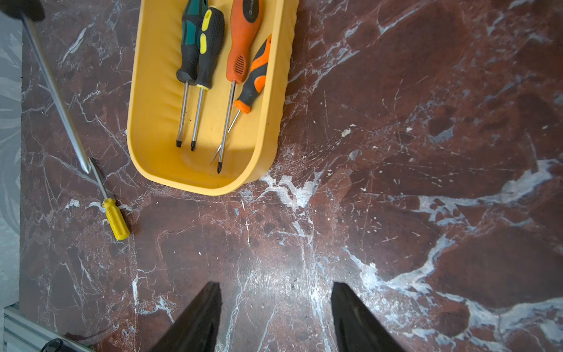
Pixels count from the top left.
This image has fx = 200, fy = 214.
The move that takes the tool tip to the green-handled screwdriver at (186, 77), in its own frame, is 0.11 m left, 0.08 m up and 0.20 m forward.
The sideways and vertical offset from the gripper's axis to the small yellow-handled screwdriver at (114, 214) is 0.25 m left and 0.10 m down.
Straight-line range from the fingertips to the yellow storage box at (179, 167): 0.20 m.
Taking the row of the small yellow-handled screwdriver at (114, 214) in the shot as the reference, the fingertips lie below it.
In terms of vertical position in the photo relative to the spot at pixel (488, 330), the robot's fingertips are further up.
